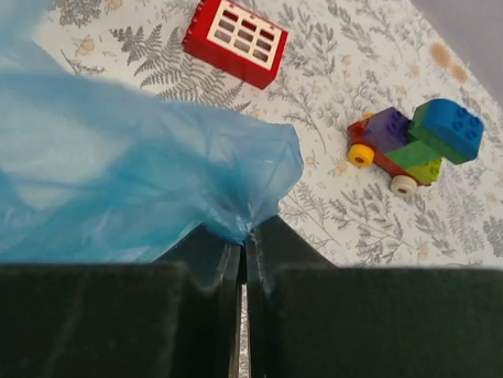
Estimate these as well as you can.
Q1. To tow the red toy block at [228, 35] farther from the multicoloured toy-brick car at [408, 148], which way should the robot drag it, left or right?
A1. left

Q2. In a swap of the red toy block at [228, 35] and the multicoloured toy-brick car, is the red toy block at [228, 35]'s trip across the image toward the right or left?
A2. right

